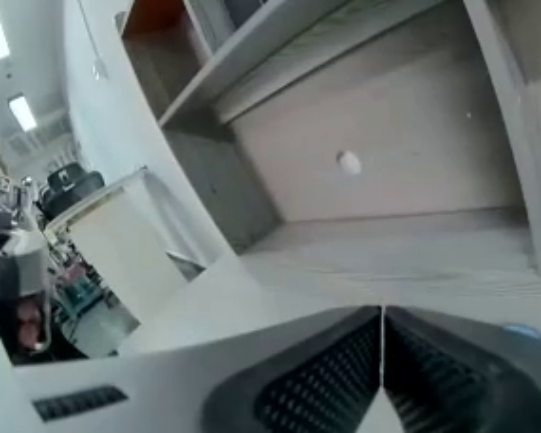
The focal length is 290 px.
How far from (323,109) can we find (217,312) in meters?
0.38

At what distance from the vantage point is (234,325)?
0.45 m

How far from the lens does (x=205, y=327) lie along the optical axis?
1.583 ft

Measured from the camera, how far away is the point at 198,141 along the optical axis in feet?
2.12

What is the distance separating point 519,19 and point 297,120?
14.62 inches

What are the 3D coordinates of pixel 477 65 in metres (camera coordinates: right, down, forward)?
(0.211, -0.162, 0.224)

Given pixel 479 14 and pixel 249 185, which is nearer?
pixel 479 14

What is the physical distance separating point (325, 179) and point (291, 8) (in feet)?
1.03

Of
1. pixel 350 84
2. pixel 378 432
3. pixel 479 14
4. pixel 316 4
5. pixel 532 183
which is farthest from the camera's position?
pixel 350 84

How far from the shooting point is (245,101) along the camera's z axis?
530mm

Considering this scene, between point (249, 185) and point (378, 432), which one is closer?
point (378, 432)

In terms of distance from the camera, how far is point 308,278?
0.45 metres

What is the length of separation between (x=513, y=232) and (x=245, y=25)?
1.252 ft

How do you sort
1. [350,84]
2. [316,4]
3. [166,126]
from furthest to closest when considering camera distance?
[166,126], [350,84], [316,4]

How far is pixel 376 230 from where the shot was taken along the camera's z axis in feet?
1.46

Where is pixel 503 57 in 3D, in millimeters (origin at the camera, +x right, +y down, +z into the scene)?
(144, -103, 125)

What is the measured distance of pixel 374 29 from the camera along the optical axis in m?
0.28

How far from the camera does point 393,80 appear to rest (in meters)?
0.31

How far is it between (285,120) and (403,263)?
1.047ft

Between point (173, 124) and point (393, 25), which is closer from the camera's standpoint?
point (393, 25)

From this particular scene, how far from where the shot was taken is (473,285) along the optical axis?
0.24m

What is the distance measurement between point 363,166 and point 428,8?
0.26 meters

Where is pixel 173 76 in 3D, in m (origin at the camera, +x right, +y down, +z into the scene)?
(-0.227, -0.292, 0.615)
